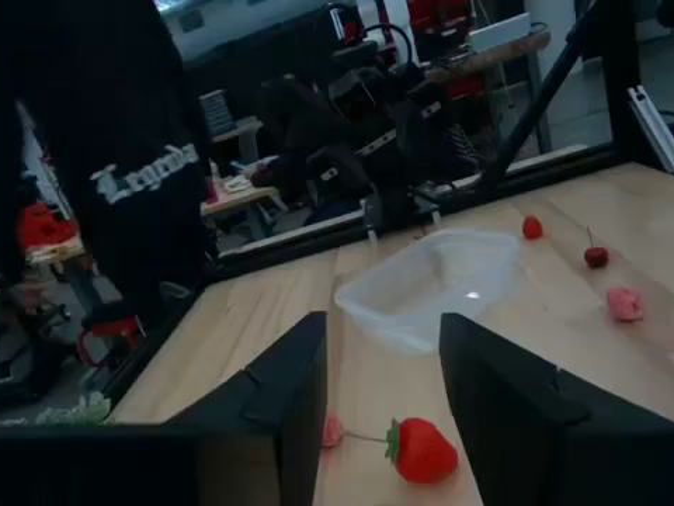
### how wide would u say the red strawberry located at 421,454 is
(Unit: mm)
47 millimeters

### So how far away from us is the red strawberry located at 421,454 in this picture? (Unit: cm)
Around 29 centimeters.

